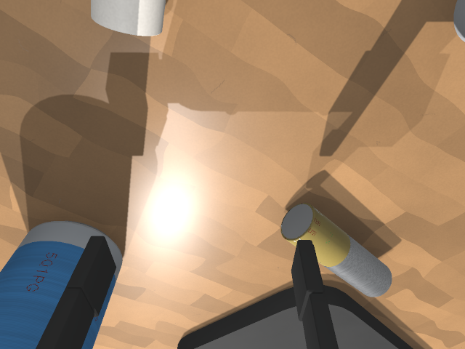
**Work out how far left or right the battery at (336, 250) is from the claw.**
right 6 centimetres

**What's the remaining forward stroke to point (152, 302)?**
3 centimetres

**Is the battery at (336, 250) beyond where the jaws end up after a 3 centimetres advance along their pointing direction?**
no

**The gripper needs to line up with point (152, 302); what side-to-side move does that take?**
left 4 centimetres

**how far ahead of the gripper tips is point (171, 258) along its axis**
3 centimetres

